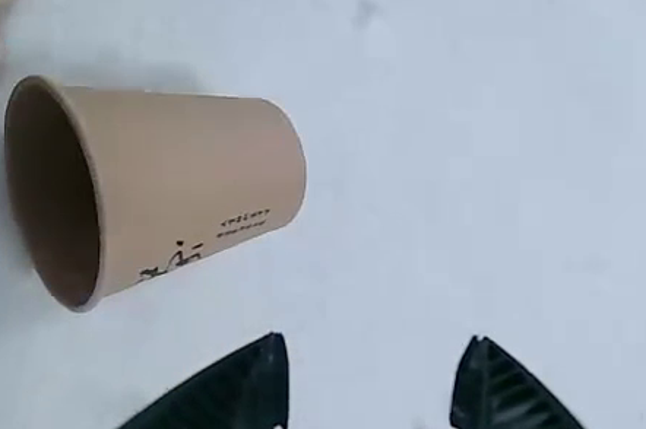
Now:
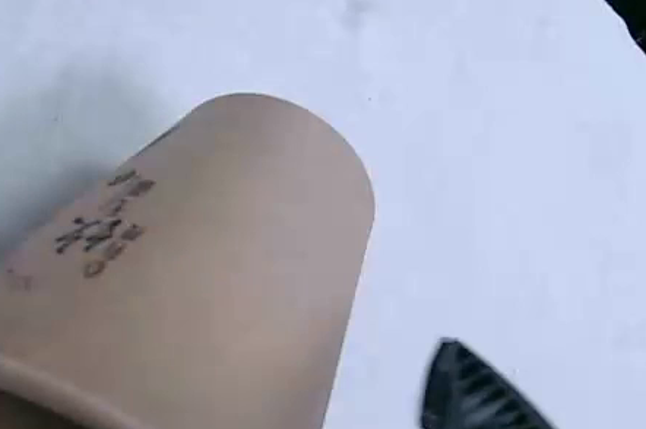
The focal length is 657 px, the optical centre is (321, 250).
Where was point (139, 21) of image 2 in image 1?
[207, 40]
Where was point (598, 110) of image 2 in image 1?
[604, 80]
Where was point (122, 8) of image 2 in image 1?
[197, 33]
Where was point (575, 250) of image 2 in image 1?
[554, 197]
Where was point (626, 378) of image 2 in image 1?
[594, 302]
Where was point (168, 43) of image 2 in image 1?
[225, 52]
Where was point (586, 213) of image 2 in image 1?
[573, 168]
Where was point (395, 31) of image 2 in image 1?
[398, 29]
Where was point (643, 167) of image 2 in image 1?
out of view
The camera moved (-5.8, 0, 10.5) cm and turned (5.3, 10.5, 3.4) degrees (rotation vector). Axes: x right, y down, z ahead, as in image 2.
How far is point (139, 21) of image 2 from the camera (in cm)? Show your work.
In image 1: (207, 40)
Lens distortion: small
With the camera's turn undone = (207, 40) rotated by (-5.3, -10.5, -3.4) degrees = (71, 107)
Parallax in y = 107 - 21 = 86 px
Pixels from centre = 107 - 250 = -143 px
Depth = (focal length * move down - pixels from centre * move ahead) / parallax = (657 * 0 - (-143) * 10.5) / 86 = (0 - (-1501.5)) / 86 = 1501.5 / 86 = 17.5 cm
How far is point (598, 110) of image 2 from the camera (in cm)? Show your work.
In image 1: (604, 80)
Lens distortion: small
With the camera's turn undone = (604, 80) rotated by (-5.3, -10.5, -3.4) degrees = (459, 140)
Parallax in x = 459 - 598 = -139 px
Pixels from centre = 459 - 321 = 138 px
Depth = (focal length * move right - pixels from centre * move ahead) / parallax = (657 * (-5.8) - 138 * 10.5) / (-139) = (-3810.6 - 1449) / (-139) = -5259.6 / (-139) = 37.8 cm
